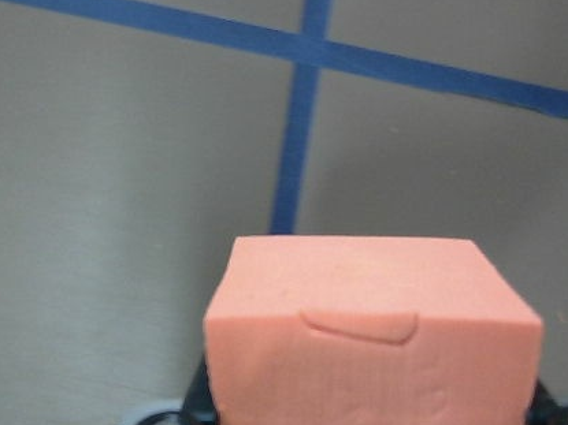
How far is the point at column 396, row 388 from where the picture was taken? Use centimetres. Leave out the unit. 12.3
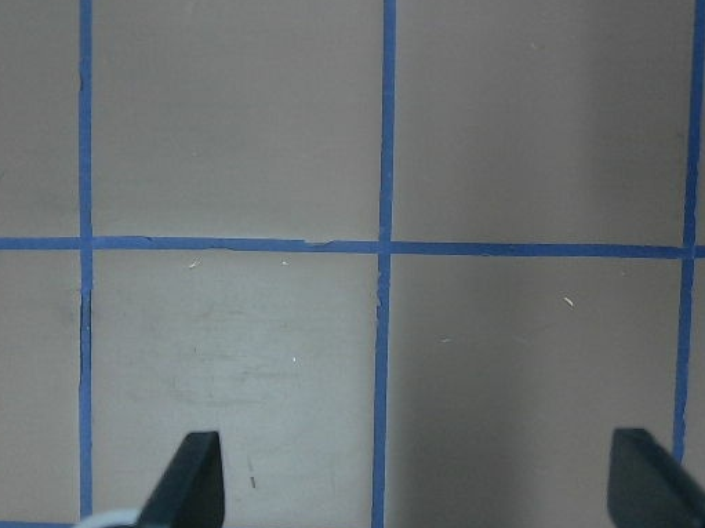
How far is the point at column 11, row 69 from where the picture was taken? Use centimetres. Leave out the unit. 51.7
